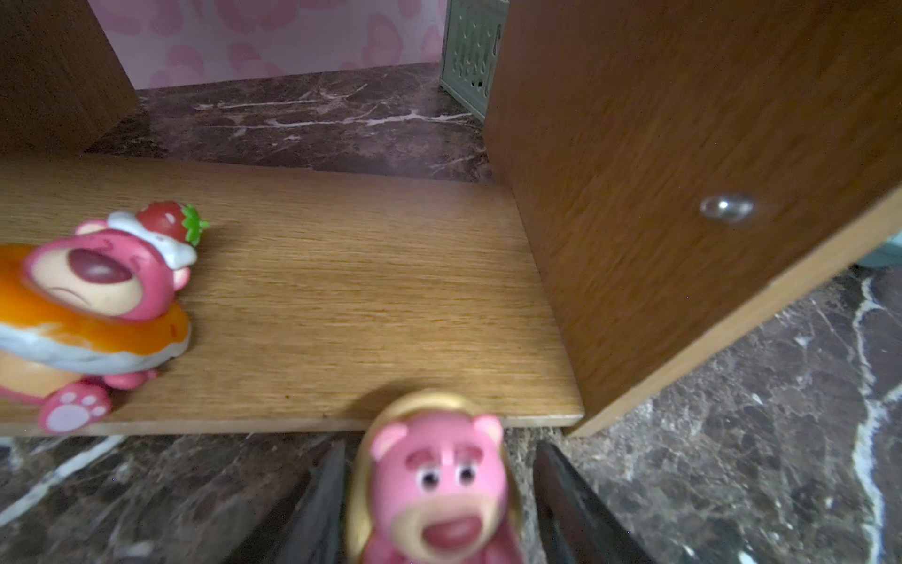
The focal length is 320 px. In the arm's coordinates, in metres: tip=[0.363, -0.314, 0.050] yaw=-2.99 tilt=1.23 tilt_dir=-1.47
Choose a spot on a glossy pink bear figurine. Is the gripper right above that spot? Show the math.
Glossy pink bear figurine: at (439, 493)
Going straight down, the gripper lands at: (441, 459)
Offset right in the image ≈ -0.004 m
Offset up in the image ≈ -0.012 m
Image right, in the arm's axes = (cos(yaw), sin(yaw)) = (cos(-2.99), sin(-2.99)) = (-0.989, -0.151)
Image up, in the arm's axes = (-sin(yaw), cos(yaw)) = (0.151, -0.989)
Move = offset right × image right + offset up × image up = -0.004 × (-0.989, -0.151) + (-0.012) × (0.151, -0.989) = (0.002, 0.012) m
New position = tip + move = (0.363, -0.314) + (0.002, 0.012) = (0.365, -0.302) m
Distance to move = √(0.002² + 0.012²) = 0.012 m
Lined up (within 0.02 m)? 0.012 < 0.02, so yes
